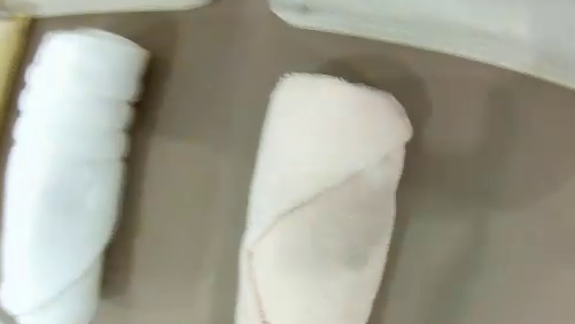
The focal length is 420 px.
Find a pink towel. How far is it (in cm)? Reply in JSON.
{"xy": [317, 279], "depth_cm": 19.9}
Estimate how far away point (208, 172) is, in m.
0.27
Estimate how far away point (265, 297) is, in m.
0.21
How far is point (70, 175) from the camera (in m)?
0.23
